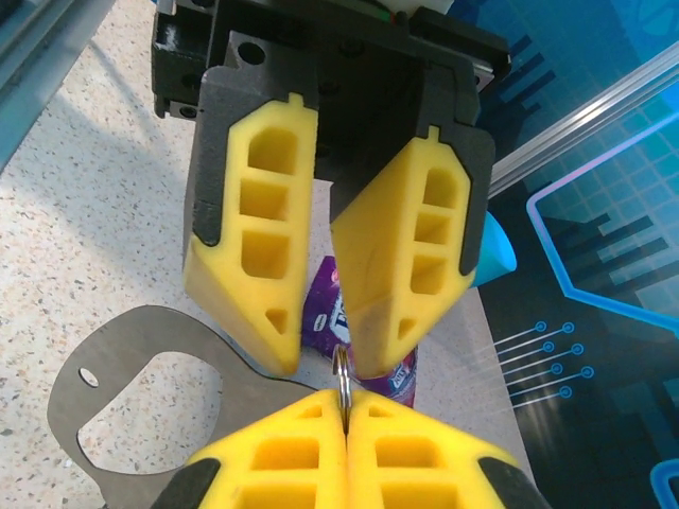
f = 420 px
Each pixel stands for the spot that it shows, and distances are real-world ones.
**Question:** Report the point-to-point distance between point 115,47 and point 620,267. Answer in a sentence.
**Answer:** The actual distance between point 115,47 and point 620,267 is close to 732 mm.

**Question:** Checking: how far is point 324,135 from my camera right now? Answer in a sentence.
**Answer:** Point 324,135 lies at roughly 137 mm from the camera.

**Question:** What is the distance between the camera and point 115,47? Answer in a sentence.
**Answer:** Point 115,47 sits 423 mm from the camera.

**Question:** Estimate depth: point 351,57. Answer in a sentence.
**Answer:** In this image, the depth of point 351,57 is roughly 108 mm.

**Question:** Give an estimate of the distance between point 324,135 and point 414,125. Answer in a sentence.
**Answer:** As the crow flies, point 324,135 to point 414,125 is 39 mm.

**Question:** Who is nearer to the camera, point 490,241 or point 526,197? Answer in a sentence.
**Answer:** Of point 490,241 and point 526,197, nearest the camera position is point 490,241.

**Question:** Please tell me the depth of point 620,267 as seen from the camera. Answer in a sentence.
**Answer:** From the viewpoint of this photo, point 620,267 is 633 mm away.

